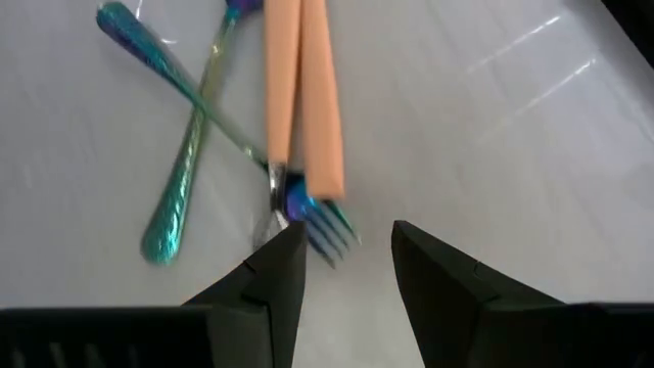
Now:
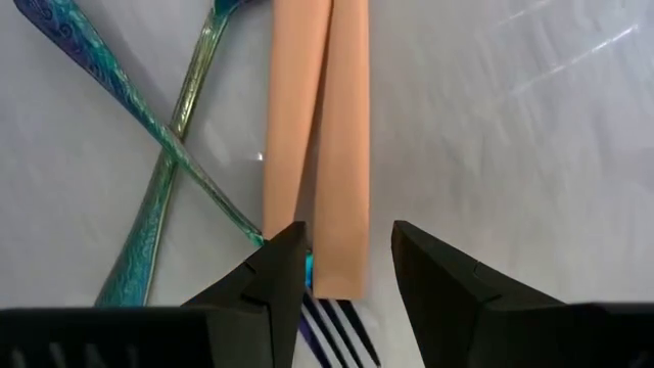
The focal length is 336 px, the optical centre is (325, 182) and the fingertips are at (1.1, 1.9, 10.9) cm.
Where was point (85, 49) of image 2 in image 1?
[139, 47]
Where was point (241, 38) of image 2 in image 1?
[245, 32]
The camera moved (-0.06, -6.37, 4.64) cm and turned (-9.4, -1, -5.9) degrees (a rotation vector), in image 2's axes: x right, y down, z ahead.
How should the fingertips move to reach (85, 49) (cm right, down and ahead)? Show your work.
Match in image 1: (139, 47)
Lens distortion: small
With the camera's turn undone = (139, 47) rotated by (9.4, 1, 5.9) degrees = (149, -41)
Parallax in y = -41 - 49 = -90 px
Pixels from centre = -41 - 182 = -223 px
Depth = (focal length × move down - pixels from centre × move ahead) / parallax = (336 × (-6.37) - (-223) × 4.64) / (-90) = (-2140.32 - (-1034.72)) / (-90) = -1105.6 / (-90) = 12.3 cm
Right of the camera = (x - centre x) × depth / focal length = (85 - 325) × 12.3 / 336 = -8.8 cm
Down from the camera = (y - centre y) × depth / focal length = (49 - 182) × 12.3 / 336 = -4.9 cm
From the fingertips = (right, down, depth) - fingertips = (-8.8, -4.9, 12.3) - (1.1, 1.9, 10.9) = (-9.9, -6.8, 1.4) cm
Would closing now pinch that exact spot? no
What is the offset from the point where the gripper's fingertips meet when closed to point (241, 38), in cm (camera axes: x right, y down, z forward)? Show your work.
Match in image 1: (245, 32)
Lens distortion: small
With the camera's turn undone = (245, 32) rotated by (9.4, 1, 5.9) degrees = (264, -47)
Parallax in y = -47 - 38 = -85 px
Pixels from centre = -47 - 182 = -229 px
Depth = (focal length × move down - pixels from centre × move ahead) / parallax = (336 × (-6.37) - (-229) × 4.64) / (-85) = (-2140.32 - (-1062.56)) / (-85) = -1077.76 / (-85) = 12.7 cm
Right of the camera = (x - centre x) × depth / focal length = (241 - 325) × 12.7 / 336 = -3.2 cm
Down from the camera = (y - centre y) × depth / focal length = (38 - 182) × 12.7 / 336 = -5.4 cm
From the fingertips = (right, down, depth) - fingertips = (-3.2, -5.4, 12.7) - (1.1, 1.9, 10.9) = (-4.3, -7.3, 1.8) cm
Would closing now pinch that exact spot? no
